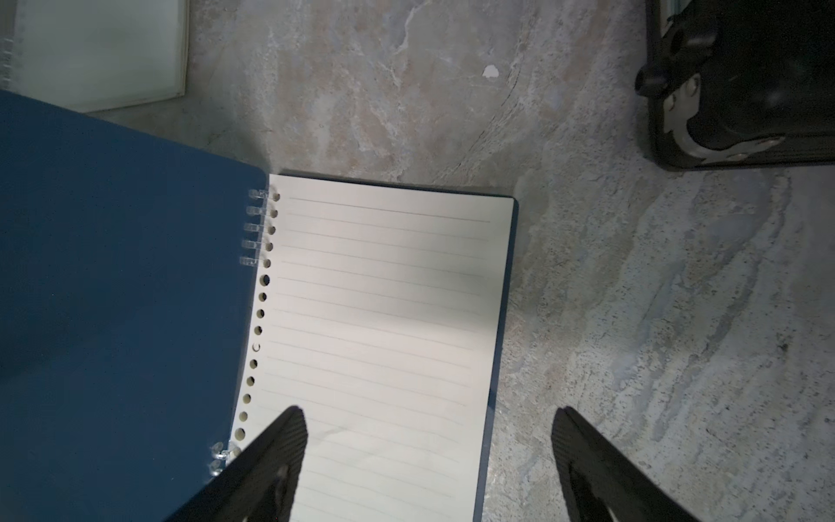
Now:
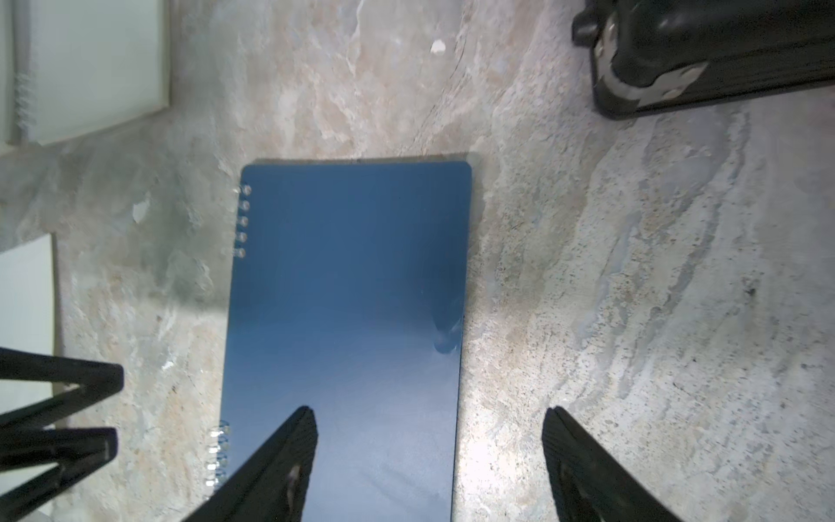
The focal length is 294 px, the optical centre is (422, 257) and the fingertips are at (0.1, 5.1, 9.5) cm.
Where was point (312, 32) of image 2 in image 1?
[354, 37]
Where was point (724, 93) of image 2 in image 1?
[778, 160]
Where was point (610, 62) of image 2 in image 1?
[686, 121]
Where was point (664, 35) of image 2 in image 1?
[761, 110]
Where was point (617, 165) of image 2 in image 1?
[665, 212]
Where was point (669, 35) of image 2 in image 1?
[768, 111]
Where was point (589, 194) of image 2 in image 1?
[635, 238]
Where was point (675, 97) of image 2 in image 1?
[738, 160]
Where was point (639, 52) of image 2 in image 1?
[726, 119]
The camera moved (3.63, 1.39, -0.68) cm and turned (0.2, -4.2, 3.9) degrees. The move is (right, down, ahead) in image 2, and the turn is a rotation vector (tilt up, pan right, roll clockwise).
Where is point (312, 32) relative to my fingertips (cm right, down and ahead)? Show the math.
Match in image 1: (354, 37)
Lens distortion: small
With the camera's turn undone = (354, 37) rotated by (-0.2, 4.2, -3.9) degrees = (362, 46)
Disparity in x = 362 - 312 = 50 px
Pixels from centre = 362 - 422 = -60 px
Depth = (focal length * move right - pixels from centre * move ahead) / disparity = (294 * 3.63 - (-60) * (-0.68)) / 50 = (1067.22 - 40.8) / 50 = 1026.42 / 50 = 20.5 cm
Right of the camera ≈ -7.8 cm
Down from the camera ≈ -14.7 cm
Offset = (right, down, depth) - fingertips = (-7.8, -14.7, 20.5) - (0.1, 5.1, 9.5) = (-7.9, -19.8, 11.0) cm
Between the fingers? no
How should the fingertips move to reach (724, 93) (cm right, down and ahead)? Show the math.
Match in image 1: (778, 160)
Lens distortion: small
With the camera's turn undone = (778, 160) rotated by (-0.2, 4.2, -3.9) degrees = (827, 124)
Disparity in x = 827 - 724 = 103 px
Pixels from centre = 827 - 422 = 405 px
Depth = (focal length * move right - pixels from centre * move ahead) / disparity = (294 * 3.63 - 405 * (-0.68)) / 103 = (1067.22 - (-275.4)) / 103 = 1342.62 / 103 = 13.0 cm
Right of the camera ≈ 13.4 cm
Down from the camera ≈ -6.8 cm
Offset = (right, down, depth) - fingertips = (13.4, -6.8, 13.0) - (0.1, 5.1, 9.5) = (13.3, -11.9, 3.5) cm
Between the fingers? no
